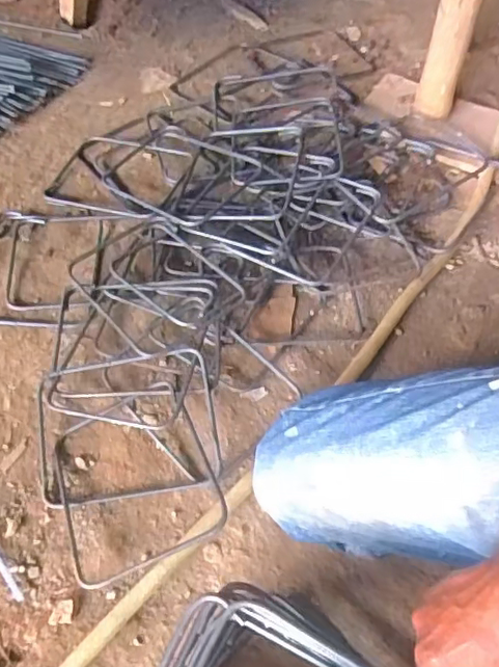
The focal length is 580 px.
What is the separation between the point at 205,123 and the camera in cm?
106.8

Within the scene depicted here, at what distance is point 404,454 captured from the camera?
50.2 cm

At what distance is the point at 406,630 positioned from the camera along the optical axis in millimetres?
590

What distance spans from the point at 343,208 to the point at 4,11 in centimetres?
91.4

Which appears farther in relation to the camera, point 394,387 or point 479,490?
point 394,387

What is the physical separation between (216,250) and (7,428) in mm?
378

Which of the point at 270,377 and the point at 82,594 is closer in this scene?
the point at 82,594

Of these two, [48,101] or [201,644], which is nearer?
[201,644]

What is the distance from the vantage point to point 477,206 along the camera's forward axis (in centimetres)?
95.4

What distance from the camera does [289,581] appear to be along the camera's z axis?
61.9 cm

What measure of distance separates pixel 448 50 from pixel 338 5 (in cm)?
42.6

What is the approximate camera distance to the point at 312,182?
2.978 ft

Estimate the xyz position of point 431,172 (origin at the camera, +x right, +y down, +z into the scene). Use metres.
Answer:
(0.291, -0.255, 1.003)

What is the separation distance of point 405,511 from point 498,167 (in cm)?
65.8

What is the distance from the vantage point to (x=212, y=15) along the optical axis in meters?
1.267

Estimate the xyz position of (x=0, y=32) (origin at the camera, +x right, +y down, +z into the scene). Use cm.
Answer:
(-51.3, -60.5, 120.9)

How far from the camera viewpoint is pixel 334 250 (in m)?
0.876

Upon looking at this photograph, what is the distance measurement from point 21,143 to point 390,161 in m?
0.627

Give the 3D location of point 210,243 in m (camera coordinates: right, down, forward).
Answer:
(-0.061, -0.125, 0.856)

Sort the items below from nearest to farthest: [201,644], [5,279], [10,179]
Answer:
1. [201,644]
2. [5,279]
3. [10,179]

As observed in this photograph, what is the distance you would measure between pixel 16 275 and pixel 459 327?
0.636 meters

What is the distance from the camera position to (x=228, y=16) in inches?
49.27

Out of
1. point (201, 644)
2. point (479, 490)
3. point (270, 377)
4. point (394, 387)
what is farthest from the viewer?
point (270, 377)
